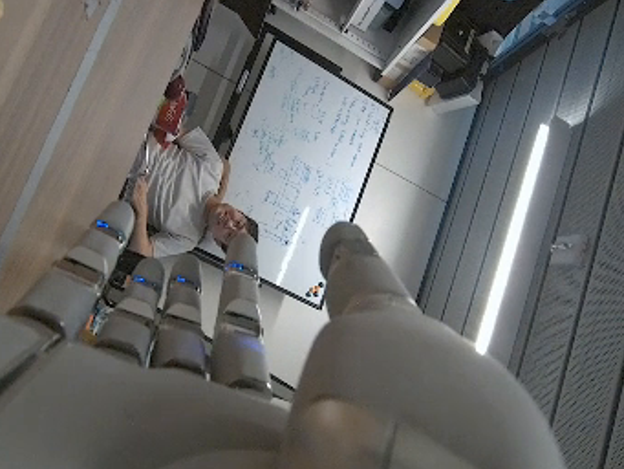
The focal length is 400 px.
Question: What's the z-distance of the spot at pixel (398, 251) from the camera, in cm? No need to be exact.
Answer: 266 centimeters

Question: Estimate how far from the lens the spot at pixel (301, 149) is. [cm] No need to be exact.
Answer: 236 centimeters

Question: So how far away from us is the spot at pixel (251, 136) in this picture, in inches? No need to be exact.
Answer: 89 inches

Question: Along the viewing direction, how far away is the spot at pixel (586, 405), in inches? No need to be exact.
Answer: 59 inches

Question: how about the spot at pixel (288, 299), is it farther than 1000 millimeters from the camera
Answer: Yes

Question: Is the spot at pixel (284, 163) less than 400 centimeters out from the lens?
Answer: Yes

